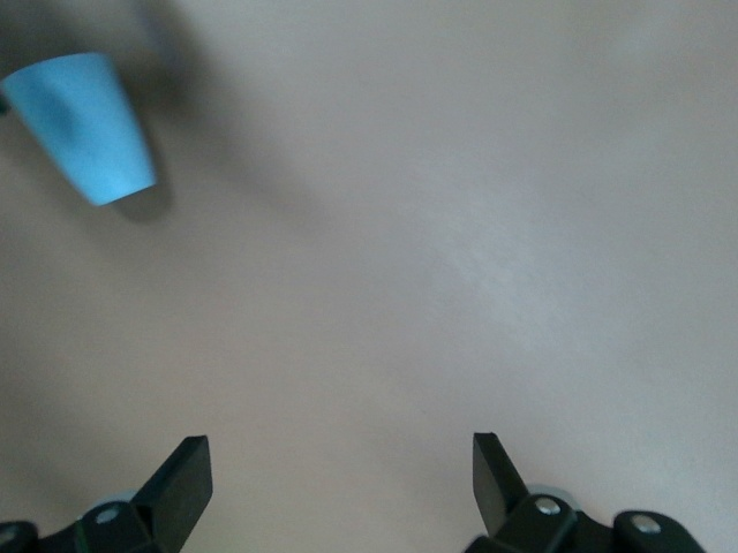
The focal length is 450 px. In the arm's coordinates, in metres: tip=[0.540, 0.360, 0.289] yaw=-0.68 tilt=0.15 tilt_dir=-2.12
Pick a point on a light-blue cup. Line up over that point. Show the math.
Light-blue cup: at (70, 98)
Spot straight below the gripper: (352, 264)
Error right in the image ≈ -0.212 m
Error up in the image ≈ 0.150 m
Image right, in the arm's axes = (cos(yaw), sin(yaw)) = (cos(-0.68), sin(-0.68)) = (0.778, -0.629)
Image up, in the arm's axes = (-sin(yaw), cos(yaw)) = (0.629, 0.778)
Move = error right × image right + error up × image up = -0.212 × (0.778, -0.629) + 0.150 × (0.629, 0.778) = (-0.071, 0.250) m
Target = tip + move = (0.540, 0.360) + (-0.071, 0.250) = (0.469, 0.610) m
Distance to move = √((-0.071)² + 0.250²) = 0.260 m
Lined up before the move (within 0.02 m)? 0.260 ≥ 0.02, so no
